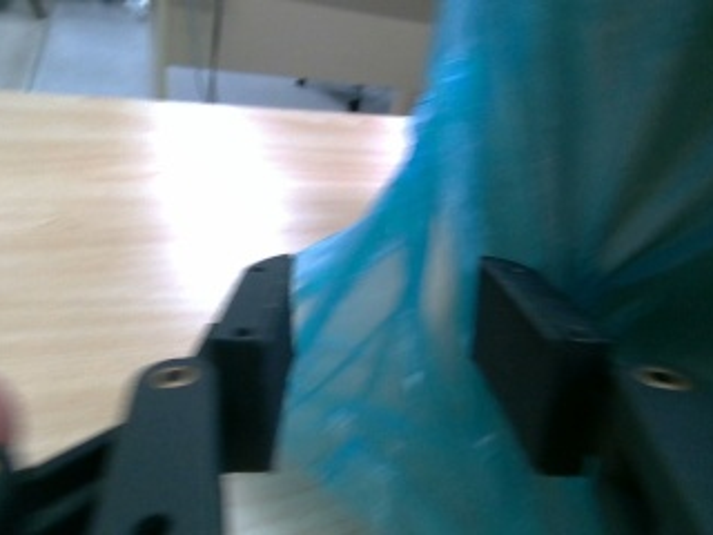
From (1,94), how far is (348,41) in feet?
4.576

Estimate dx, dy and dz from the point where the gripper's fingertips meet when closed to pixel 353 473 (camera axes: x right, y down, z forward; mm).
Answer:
(-8, 65, 56)

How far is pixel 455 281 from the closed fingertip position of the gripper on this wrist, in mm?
17

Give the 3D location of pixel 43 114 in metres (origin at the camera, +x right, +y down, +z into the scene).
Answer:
(-0.233, -0.114, 0.351)

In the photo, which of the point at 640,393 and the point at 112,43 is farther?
the point at 112,43

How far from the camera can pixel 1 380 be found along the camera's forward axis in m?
0.179

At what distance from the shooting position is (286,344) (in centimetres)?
8.9

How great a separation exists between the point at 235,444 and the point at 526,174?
72 millimetres

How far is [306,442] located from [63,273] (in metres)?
0.147

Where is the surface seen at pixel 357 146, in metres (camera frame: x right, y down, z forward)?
(0.001, -0.108, 0.432)

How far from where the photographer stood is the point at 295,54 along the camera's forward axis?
60.86 inches

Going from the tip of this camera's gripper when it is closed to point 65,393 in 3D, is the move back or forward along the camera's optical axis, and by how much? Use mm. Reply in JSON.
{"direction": "forward", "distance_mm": 67}

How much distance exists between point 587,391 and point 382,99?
2.748 meters

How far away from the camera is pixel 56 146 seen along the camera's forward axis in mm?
320

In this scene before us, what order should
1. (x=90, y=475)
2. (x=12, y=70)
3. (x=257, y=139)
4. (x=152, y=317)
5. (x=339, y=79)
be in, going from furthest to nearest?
(x=12, y=70) > (x=339, y=79) > (x=257, y=139) > (x=152, y=317) > (x=90, y=475)

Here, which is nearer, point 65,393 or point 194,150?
point 65,393

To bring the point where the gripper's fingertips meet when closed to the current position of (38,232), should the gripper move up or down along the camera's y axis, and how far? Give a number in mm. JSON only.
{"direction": "up", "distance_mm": 26}

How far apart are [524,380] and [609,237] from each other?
0.109 feet

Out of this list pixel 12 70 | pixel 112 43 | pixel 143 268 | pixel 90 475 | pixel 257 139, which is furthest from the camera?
pixel 112 43

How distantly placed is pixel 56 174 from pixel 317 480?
0.248m

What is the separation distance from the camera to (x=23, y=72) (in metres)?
1.919

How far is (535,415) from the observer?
0.078 meters

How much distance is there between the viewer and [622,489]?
0.209ft

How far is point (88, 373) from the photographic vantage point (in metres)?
0.190

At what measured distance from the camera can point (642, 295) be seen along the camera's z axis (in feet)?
0.305

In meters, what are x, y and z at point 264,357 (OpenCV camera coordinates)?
(-0.014, 0.014, 0.073)
